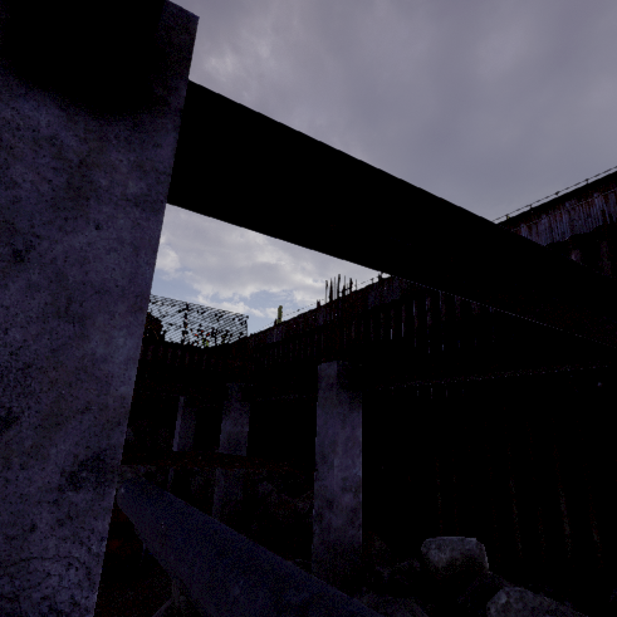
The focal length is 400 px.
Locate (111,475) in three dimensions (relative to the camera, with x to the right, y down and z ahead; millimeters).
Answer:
(-497, 417, 971)

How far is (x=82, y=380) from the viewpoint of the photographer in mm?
983

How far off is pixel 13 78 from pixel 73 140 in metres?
0.22

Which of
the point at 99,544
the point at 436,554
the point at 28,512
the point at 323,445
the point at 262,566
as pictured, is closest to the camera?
the point at 28,512

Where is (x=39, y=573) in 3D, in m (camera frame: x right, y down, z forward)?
(-0.60, 0.59, 0.85)

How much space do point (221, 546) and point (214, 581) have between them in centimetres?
36

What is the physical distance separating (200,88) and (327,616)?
9.68 feet

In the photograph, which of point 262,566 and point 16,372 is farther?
point 262,566

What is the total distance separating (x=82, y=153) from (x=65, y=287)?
41 centimetres

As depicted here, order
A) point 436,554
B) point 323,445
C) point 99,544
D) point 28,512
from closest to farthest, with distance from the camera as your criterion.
point 28,512 → point 99,544 → point 436,554 → point 323,445

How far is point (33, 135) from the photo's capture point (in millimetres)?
1052

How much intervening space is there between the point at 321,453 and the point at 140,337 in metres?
7.00

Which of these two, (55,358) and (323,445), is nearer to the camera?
(55,358)

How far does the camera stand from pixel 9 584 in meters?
0.82

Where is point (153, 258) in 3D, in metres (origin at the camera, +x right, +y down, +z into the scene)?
(-0.47, -0.15, 1.16)

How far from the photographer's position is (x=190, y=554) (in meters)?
4.08

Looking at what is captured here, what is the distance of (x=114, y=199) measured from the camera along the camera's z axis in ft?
3.73

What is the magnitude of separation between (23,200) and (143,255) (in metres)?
0.33

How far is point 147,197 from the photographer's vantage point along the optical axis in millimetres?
1194

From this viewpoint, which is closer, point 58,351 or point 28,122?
point 58,351

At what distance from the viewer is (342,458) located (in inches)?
287

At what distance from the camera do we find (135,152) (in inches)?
47.5

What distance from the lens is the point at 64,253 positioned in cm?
103
